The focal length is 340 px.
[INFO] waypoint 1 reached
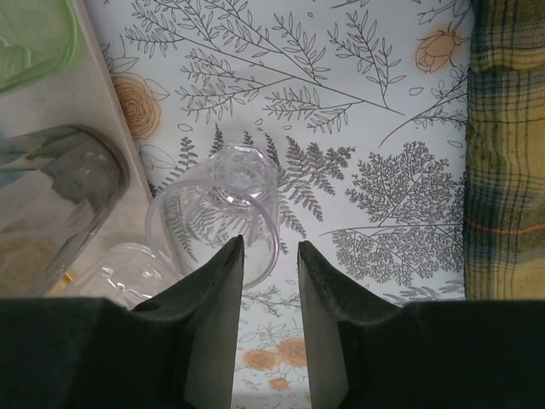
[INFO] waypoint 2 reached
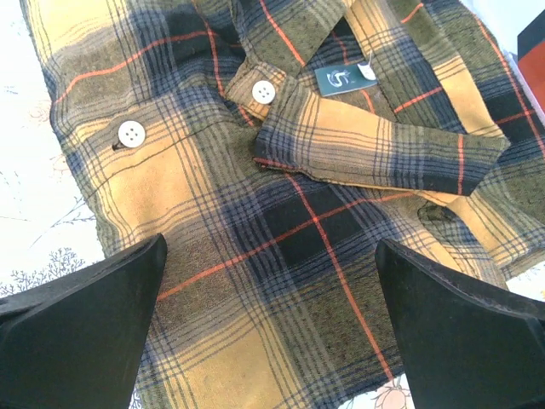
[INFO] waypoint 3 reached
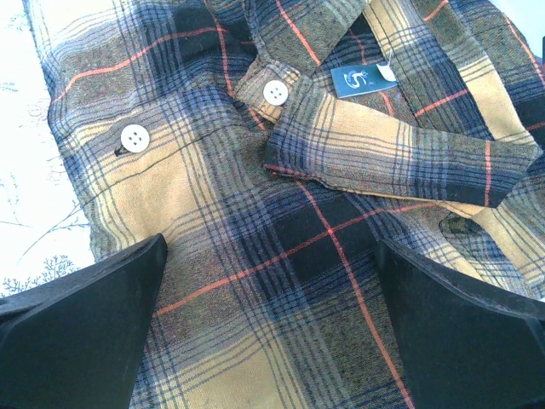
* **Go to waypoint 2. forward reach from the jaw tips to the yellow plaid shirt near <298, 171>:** 38 mm
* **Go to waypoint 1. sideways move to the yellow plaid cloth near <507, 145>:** Right: 112 mm
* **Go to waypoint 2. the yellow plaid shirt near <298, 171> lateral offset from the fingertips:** Right: 13 mm
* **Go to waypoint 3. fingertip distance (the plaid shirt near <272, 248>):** 7 mm
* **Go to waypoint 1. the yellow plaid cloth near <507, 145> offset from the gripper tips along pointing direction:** 41 mm
